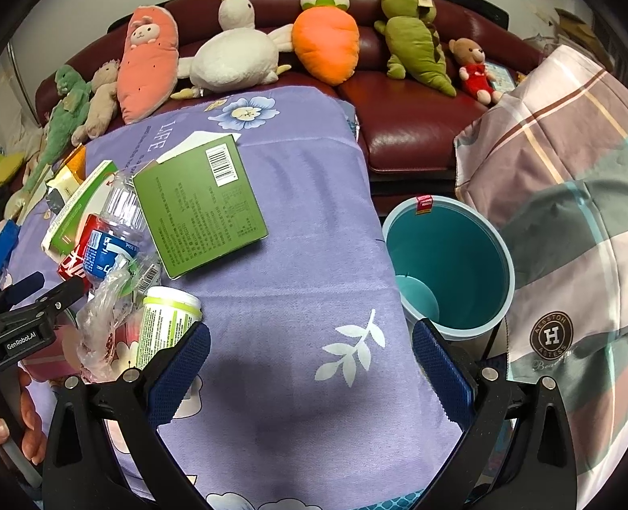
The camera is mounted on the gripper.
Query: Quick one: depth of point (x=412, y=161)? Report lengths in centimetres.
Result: Maybe 53 cm.
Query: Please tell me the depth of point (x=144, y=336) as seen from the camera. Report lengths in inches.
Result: Approximately 6 in.
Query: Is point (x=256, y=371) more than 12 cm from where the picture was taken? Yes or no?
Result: yes
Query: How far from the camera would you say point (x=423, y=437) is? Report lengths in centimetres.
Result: It's roughly 16 cm from the lens.
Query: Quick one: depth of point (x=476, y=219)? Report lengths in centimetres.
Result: About 35 cm from the camera.
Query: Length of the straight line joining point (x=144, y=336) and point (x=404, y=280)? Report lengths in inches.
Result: They're about 21 in apart.
